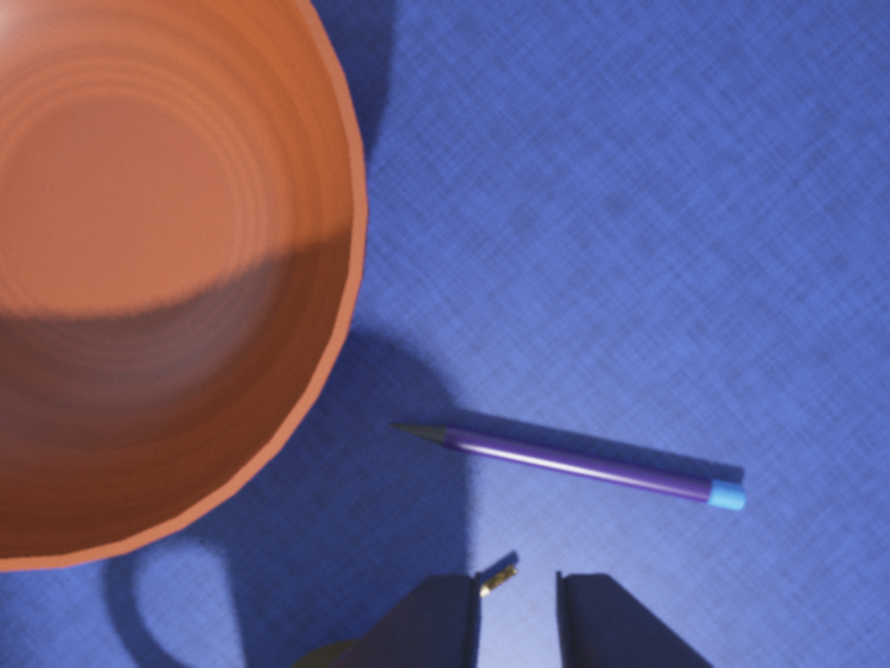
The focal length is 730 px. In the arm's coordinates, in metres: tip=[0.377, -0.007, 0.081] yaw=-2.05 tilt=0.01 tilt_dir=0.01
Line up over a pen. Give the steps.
Pen: at (580, 464)
Where the gripper would land: (518, 427)
Offset right in the image ≈ 0.020 m
Offset up in the image ≈ -0.010 m
Image right, in the arm's axes = (cos(yaw), sin(yaw)) = (cos(-2.05), sin(-2.05)) = (-0.461, -0.887)
Image up, in the arm's axes = (-sin(yaw), cos(yaw)) = (0.887, -0.461)
Move = offset right · image right + offset up · image up = 0.020 · (-0.461, -0.887) + (-0.010) · (0.887, -0.461) = (-0.018, -0.013) m
Target = tip + move = (0.377, -0.007) + (-0.018, -0.013) = (0.359, -0.020) m
Length of the move = √((-0.018)² + (-0.013)²) = 0.022 m
Already lined up (within 0.02 m)? 0.022 ≥ 0.02, so no
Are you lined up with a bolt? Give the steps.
Bolt: at (498, 579)
Where the gripper would land: (518, 427)
Offset right in the image ≈ -0.006 m
Offset up in the image ≈ -0.048 m
Image right, in the arm's axes = (cos(yaw), sin(yaw)) = (cos(-2.05), sin(-2.05)) = (-0.461, -0.887)
Image up, in the arm's axes = (-sin(yaw), cos(yaw)) = (0.887, -0.461)
Move = offset right · image right + offset up · image up = -0.006 · (-0.461, -0.887) + (-0.048) · (0.887, -0.461) = (-0.040, 0.027) m
Target = tip + move = (0.377, -0.007) + (-0.040, 0.027) = (0.337, 0.020) m
Length of the move = √((-0.040)² + 0.027²) = 0.048 m
Lined up (within 0.02 m)? 0.048 ≥ 0.02, so no
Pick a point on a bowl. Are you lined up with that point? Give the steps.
Bowl: at (124, 263)
Where the gripper would land: (518, 427)
Offset right in the image ≈ -0.122 m
Offset up in the image ≈ 0.054 m
Image right, in the arm's axes = (cos(yaw), sin(yaw)) = (cos(-2.05), sin(-2.05)) = (-0.461, -0.887)
Image up, in the arm's axes = (-sin(yaw), cos(yaw)) = (0.887, -0.461)
Move = offset right · image right + offset up · image up = -0.122 · (-0.461, -0.887) + 0.054 · (0.887, -0.461) = (0.104, 0.083) m
Target = tip + move = (0.377, -0.007) + (0.104, 0.083) = (0.481, 0.076) m
Length of the move = √(0.104² + 0.083²) = 0.133 m
Lined up (within 0.02 m)? 0.133 ≥ 0.02, so no
